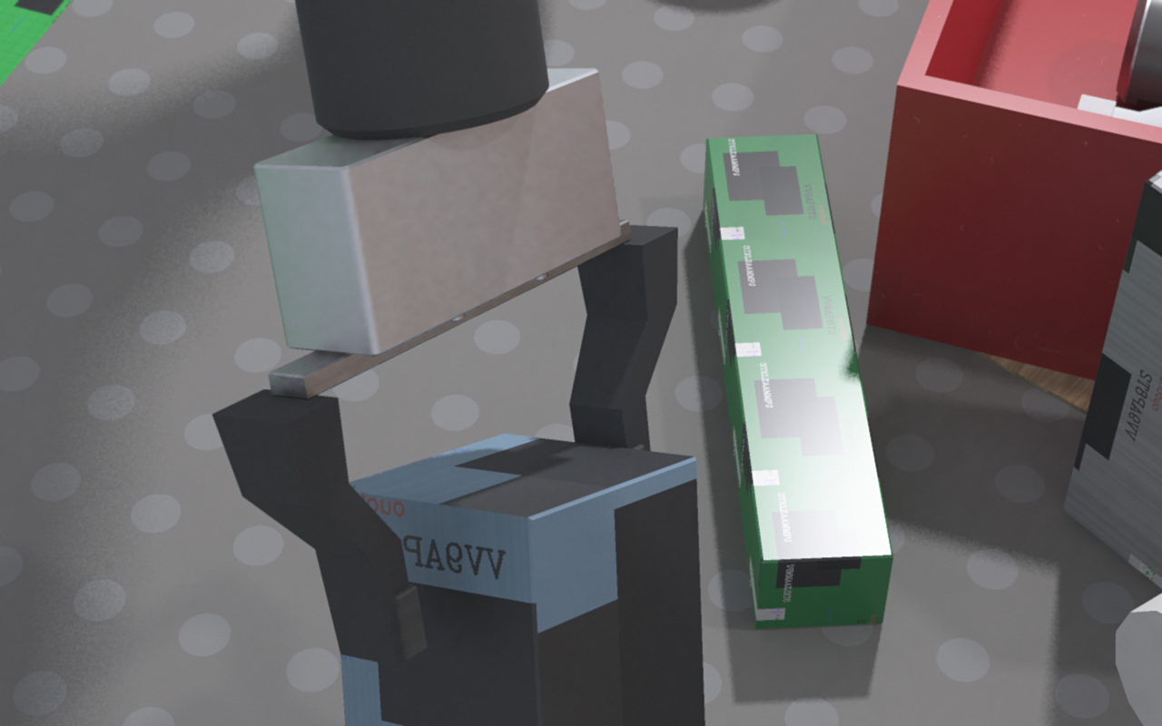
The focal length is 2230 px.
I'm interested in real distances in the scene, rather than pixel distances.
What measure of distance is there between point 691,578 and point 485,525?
0.246 feet

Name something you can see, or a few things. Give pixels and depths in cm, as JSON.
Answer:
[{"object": "box", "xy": [793, 387], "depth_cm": 78.0}]

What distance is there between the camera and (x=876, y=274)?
0.830m

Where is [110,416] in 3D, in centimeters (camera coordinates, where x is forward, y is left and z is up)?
(82.4, 17.4, -2.0)

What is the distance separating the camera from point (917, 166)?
2.575 feet

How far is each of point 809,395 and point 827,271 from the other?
2.40 inches

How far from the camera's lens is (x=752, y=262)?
82.1cm

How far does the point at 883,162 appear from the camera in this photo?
0.913 metres

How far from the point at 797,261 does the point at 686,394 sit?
0.210 ft

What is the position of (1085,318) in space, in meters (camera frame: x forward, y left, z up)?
(0.810, -0.183, 0.016)

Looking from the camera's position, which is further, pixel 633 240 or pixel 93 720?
pixel 93 720

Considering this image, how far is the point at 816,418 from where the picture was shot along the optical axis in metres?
0.770

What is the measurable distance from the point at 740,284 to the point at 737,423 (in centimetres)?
5.5

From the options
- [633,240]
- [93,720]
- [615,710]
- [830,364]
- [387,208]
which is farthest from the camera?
[830,364]

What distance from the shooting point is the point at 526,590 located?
1.788 feet

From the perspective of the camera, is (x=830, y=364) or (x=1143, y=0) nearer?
(x=830, y=364)

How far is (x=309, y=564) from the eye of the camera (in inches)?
30.63

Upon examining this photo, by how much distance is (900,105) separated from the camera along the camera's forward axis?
2.519ft
